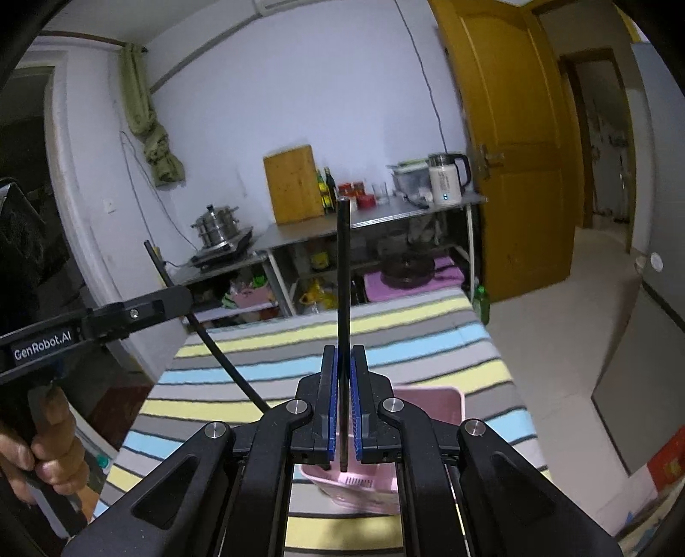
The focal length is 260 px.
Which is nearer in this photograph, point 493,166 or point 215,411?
point 215,411

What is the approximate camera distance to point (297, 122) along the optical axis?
1.323 m

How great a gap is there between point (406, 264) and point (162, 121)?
1.870 meters

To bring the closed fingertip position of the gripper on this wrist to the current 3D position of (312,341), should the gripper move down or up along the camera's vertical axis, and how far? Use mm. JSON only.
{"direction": "down", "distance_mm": 79}

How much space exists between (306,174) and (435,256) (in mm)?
888

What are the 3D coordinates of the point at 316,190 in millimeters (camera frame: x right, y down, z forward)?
(-135, -552, 1439)

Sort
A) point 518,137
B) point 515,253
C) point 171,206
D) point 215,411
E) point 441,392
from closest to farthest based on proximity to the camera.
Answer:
point 441,392 < point 215,411 < point 518,137 < point 515,253 < point 171,206

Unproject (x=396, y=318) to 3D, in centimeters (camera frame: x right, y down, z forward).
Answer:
(11.8, 6.7, 54.1)

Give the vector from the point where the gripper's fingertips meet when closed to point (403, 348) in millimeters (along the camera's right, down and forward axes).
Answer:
(114, 75, 333)

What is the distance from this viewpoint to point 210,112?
1.252 m

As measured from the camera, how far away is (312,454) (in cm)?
6.2

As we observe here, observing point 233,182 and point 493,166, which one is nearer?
point 493,166

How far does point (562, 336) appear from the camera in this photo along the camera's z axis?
1.050 meters

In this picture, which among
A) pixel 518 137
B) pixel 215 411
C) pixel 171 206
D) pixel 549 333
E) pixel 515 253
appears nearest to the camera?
pixel 215 411

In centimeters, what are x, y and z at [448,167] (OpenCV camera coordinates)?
(48.3, -53.4, 102.2)

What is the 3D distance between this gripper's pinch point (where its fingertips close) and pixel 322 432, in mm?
62

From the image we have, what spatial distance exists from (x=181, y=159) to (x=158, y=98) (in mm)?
549

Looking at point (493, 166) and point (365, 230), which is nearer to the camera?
point (493, 166)

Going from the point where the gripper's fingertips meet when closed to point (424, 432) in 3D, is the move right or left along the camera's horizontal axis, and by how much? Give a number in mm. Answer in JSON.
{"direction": "right", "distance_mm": 22}

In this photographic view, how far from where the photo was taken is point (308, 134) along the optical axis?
4.457 ft

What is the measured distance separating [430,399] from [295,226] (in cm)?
130.1

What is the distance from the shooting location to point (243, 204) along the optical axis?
1.554m

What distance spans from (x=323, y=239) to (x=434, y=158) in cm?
78.5

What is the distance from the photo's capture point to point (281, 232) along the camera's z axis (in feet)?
4.508

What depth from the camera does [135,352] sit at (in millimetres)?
1119

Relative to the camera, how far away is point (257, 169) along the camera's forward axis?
4.764 ft

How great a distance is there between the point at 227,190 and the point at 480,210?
151.7 cm
